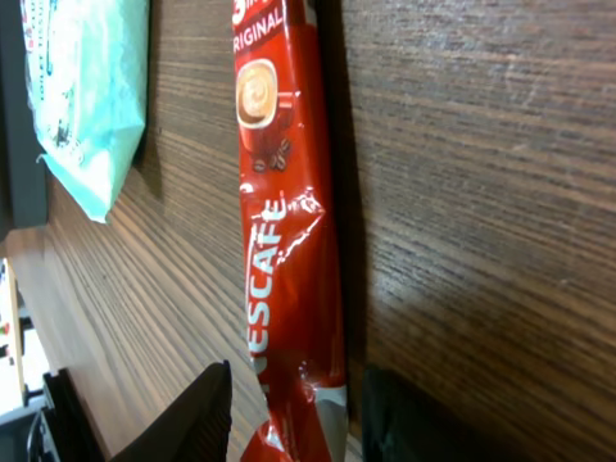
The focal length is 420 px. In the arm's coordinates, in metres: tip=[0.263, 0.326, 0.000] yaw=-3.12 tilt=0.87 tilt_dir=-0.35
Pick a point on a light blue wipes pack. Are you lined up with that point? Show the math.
Light blue wipes pack: at (85, 36)
Spot straight below the gripper: (295, 382)
Offset right in the picture ≈ -0.110 m
Offset up in the picture ≈ 0.096 m
Picture right, in the arm's axes = (cos(yaw), sin(yaw)) = (cos(-3.12), sin(-3.12)) = (-1.000, -0.022)
Picture up, in the arm's axes = (-sin(yaw), cos(yaw)) = (0.022, -1.000)
Move = offset right × picture right + offset up × picture up = -0.110 × (-1.000, -0.022) + 0.096 × (0.022, -1.000) = (0.112, -0.094) m
New position = tip + move = (0.263, 0.326) + (0.112, -0.094) = (0.375, 0.232) m
Distance to move = √(0.112² + (-0.094)²) = 0.146 m
Lined up (within 0.02 m)? 0.146 ≥ 0.02, so no
